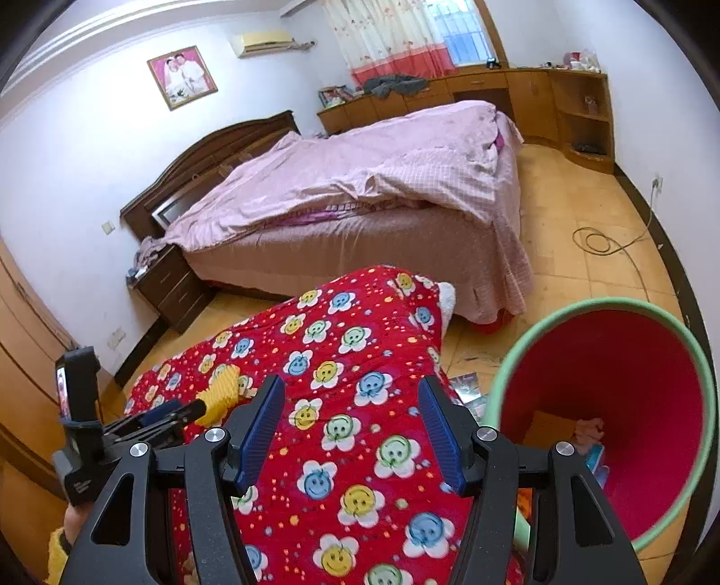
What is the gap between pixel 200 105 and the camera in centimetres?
172.4

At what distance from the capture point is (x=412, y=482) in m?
0.18

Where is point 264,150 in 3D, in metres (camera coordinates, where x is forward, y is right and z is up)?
(2.282, -0.859, 1.524)

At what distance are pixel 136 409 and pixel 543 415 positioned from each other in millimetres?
702

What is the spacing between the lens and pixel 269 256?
3.647 feet

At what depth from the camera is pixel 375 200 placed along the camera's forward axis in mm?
748

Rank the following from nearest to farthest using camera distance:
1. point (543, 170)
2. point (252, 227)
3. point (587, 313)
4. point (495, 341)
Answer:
1. point (587, 313)
2. point (495, 341)
3. point (252, 227)
4. point (543, 170)

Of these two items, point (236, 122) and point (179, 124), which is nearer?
point (179, 124)

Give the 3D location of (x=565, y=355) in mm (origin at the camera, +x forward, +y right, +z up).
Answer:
(231, 225, -50)

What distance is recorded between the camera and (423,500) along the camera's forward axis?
16.6 cm

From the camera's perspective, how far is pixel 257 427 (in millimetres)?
81

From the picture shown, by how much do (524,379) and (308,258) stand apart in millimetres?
866

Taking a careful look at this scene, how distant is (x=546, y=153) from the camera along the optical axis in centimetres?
173.0

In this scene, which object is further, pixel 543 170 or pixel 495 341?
pixel 543 170

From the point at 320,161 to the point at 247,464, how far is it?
5.345 feet

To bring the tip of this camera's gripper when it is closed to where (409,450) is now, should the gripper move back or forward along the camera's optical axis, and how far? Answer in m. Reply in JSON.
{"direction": "forward", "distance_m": 0.070}

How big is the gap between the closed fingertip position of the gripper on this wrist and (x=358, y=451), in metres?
0.12

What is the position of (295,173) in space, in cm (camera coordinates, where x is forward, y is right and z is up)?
(146.2, -33.7, 78.4)

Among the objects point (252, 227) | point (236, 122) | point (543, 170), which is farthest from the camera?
point (236, 122)

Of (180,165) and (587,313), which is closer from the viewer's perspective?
(587,313)

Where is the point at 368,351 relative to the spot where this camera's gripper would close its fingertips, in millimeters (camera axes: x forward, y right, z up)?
(163, 15, -9)

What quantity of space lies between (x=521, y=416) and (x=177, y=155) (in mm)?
2621

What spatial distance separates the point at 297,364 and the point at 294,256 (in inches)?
30.31

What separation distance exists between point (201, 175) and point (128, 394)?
1.84 meters

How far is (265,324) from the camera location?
40.3cm

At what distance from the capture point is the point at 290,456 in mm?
234

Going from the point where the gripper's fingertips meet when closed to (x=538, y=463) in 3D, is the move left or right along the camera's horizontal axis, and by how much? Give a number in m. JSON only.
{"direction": "right", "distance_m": 0.055}
